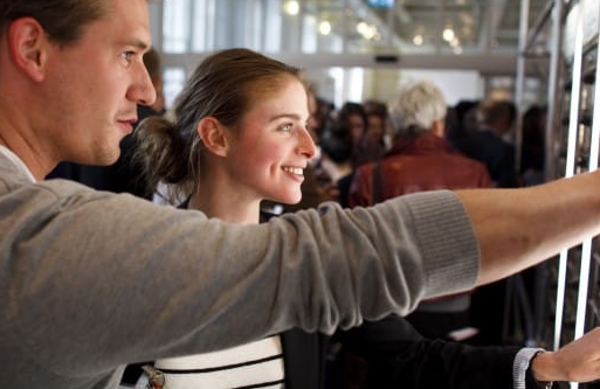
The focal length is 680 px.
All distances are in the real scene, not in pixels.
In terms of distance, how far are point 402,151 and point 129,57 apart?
2.25 m

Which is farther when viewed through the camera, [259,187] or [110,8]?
[259,187]

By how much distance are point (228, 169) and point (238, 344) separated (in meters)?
0.85

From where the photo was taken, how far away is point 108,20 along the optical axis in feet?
2.86

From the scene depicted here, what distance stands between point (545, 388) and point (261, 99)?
82 cm

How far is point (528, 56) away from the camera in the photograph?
4358 mm

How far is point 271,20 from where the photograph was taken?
12.7 m

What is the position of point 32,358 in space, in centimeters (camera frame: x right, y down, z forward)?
(-29, 17, 73)

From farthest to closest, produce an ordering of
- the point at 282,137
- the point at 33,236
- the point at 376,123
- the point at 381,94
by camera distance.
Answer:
the point at 381,94
the point at 376,123
the point at 282,137
the point at 33,236

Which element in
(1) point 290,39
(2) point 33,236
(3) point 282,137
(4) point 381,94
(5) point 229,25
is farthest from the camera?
(4) point 381,94

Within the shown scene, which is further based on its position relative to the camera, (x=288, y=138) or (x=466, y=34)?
(x=466, y=34)

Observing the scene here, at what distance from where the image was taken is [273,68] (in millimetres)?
1564

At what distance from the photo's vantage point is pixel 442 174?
2925 mm

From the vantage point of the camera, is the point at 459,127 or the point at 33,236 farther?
the point at 459,127

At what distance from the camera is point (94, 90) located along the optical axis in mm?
887

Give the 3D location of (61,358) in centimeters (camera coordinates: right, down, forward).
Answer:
(-25, 17, 73)

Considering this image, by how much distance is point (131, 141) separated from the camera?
8.08ft

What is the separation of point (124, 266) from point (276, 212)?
4.48ft

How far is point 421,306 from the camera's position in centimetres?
288

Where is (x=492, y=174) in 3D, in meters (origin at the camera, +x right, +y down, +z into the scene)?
(1.24, -0.13, 4.37)

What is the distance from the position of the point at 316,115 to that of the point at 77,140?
4.18 metres

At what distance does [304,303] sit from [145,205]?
205 millimetres

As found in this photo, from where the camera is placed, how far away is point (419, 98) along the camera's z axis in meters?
3.12
